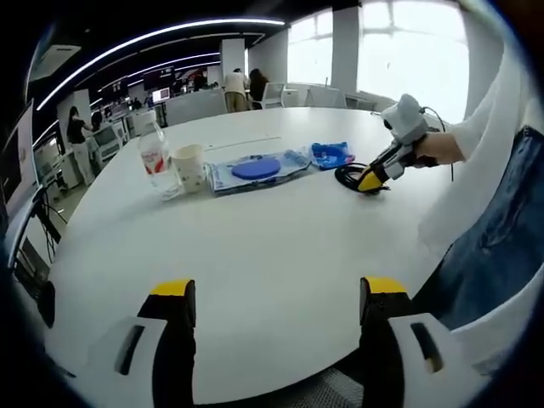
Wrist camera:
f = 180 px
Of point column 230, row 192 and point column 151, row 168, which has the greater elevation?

Point column 151, row 168

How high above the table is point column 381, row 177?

Roughly 0.052 meters

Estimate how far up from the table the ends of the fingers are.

Roughly 0.077 meters

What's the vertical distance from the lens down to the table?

Roughly 0.194 meters

